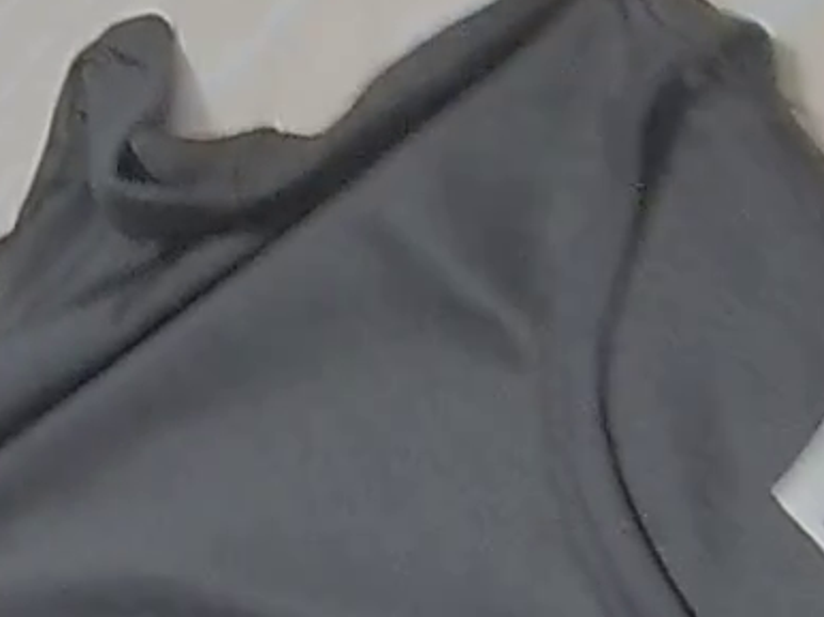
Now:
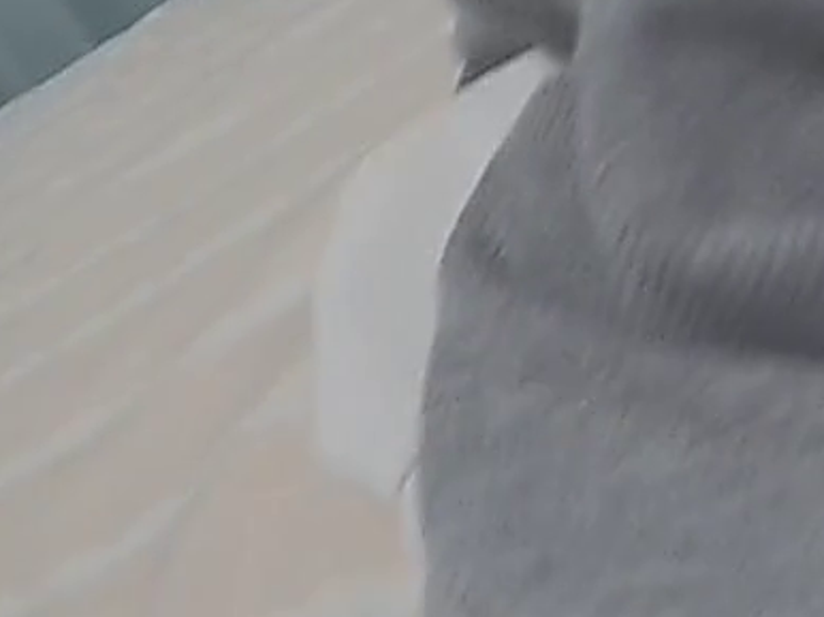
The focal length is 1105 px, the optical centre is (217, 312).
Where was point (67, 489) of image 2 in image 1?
out of view
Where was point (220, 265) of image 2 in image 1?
out of view
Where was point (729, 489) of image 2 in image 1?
out of view
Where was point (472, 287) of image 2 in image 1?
out of view
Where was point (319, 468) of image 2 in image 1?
out of view
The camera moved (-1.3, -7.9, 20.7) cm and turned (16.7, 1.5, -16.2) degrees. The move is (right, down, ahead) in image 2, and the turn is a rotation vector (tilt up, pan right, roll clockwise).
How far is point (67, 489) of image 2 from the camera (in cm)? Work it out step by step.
Same point in image 1: out of view, so can't triangulate
Depth by eye ~ 33.3 cm
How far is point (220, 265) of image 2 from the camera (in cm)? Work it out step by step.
Same point in image 1: out of view, so can't triangulate
Depth by eye ~ 40.9 cm
